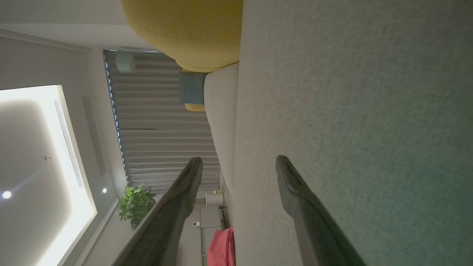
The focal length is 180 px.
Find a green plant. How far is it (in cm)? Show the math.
Position in the image: (136, 204)
Opposite edges: (121, 219), (145, 188)
Span in pixels = √((145 - 121)² + (219 - 188)²) = 39 px
Actual span ≈ 69.9 cm
Depth = focal length × actual span / span in pixels = 180 × 69.9 / 39 = 322.6 cm
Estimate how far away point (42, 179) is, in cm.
230.8
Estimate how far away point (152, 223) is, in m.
0.065
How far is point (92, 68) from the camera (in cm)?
319.7
